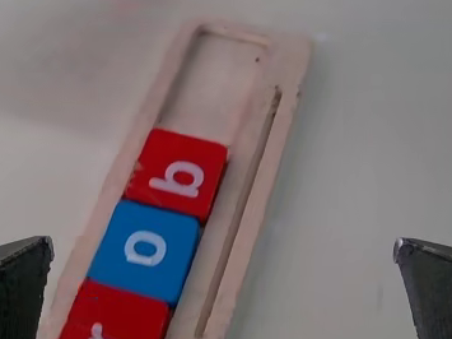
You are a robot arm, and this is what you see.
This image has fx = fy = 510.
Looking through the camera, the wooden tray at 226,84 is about 20.9 cm away.
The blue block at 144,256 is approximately 3.1 cm in width.
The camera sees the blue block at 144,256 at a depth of 17.0 cm.
